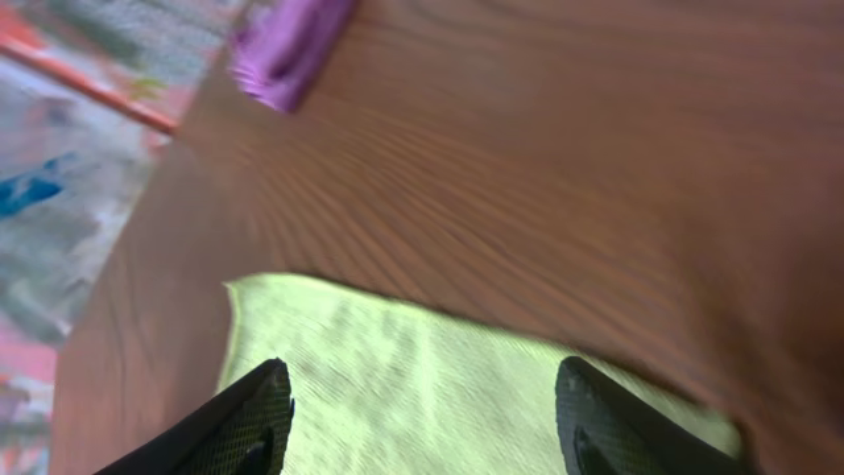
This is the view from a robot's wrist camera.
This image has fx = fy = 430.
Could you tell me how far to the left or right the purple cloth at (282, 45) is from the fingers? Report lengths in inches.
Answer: 4.9 to the left
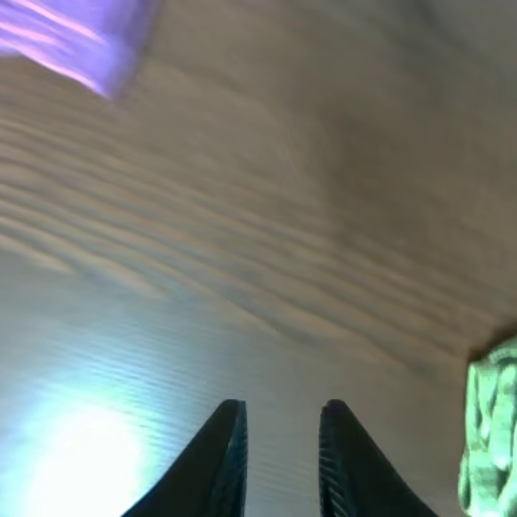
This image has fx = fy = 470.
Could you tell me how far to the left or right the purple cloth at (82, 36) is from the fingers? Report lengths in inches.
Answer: 4.6 to the left
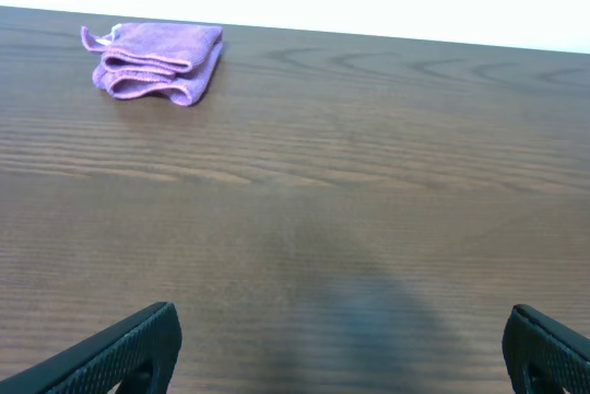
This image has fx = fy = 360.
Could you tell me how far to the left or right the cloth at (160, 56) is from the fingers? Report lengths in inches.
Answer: 7.3 to the left
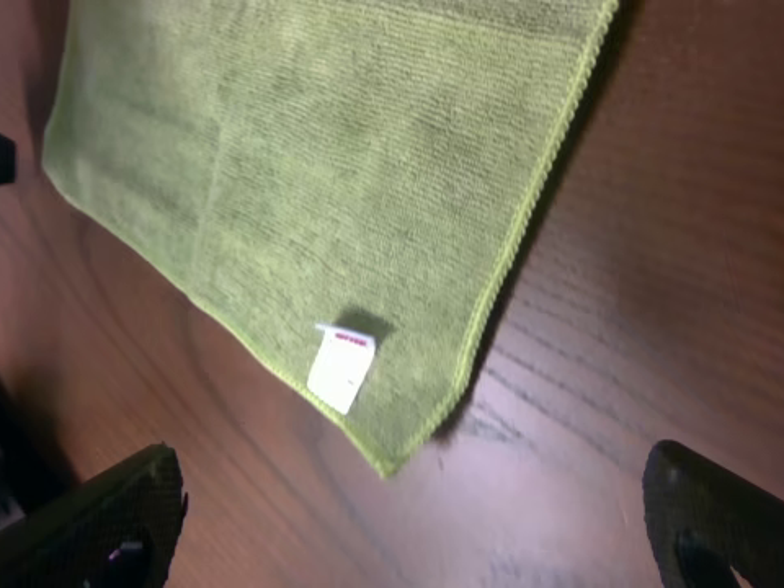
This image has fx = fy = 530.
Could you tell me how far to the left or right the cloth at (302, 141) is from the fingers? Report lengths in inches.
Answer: 1.6 to the left
